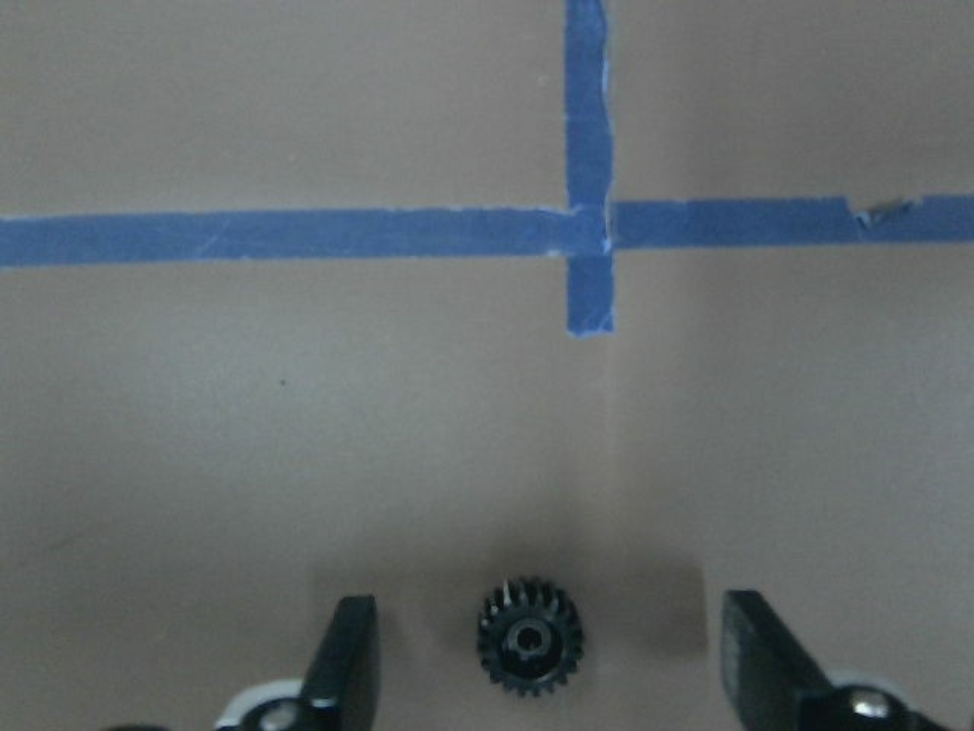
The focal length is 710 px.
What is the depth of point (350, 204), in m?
0.145
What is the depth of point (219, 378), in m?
0.146
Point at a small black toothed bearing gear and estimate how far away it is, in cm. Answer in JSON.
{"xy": [528, 632], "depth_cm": 14.7}
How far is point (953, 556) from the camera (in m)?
0.155
